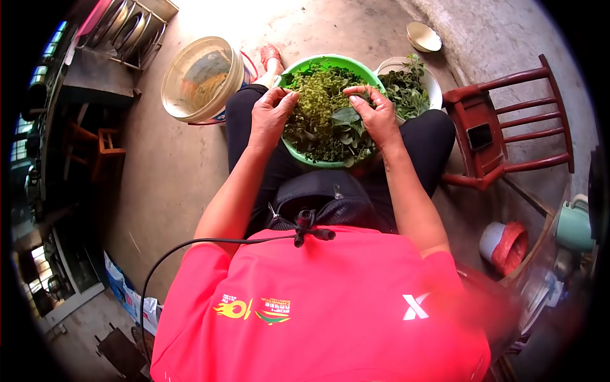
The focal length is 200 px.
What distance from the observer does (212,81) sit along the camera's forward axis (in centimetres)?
68.9

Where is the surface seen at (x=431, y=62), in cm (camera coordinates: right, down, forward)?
(64.3, -68.2, 67.6)

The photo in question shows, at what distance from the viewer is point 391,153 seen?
31.1 centimetres

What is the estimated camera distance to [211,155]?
0.859 meters

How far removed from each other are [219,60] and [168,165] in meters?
0.597

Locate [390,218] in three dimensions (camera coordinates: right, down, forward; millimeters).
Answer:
(170, 49, 370)

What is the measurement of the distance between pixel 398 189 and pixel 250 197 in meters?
0.265

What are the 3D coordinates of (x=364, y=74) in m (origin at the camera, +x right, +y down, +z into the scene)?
(0.172, -0.356, 0.483)

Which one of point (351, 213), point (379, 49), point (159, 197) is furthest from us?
point (159, 197)

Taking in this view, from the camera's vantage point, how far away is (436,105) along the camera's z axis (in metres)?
0.530

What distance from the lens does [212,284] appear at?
0.195 m

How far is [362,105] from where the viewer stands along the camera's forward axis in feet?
1.004

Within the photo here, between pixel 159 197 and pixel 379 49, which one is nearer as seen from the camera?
pixel 379 49

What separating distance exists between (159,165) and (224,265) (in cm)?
94.6

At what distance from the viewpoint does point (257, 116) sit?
1.048ft

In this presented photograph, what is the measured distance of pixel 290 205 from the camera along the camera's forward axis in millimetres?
326

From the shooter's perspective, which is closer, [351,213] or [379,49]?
[351,213]

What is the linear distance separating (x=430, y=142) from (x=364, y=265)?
292mm

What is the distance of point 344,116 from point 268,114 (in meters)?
0.135

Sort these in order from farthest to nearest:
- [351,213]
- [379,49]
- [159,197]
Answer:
[159,197], [379,49], [351,213]

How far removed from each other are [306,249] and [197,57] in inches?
29.69

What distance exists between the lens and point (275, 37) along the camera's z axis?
719 mm
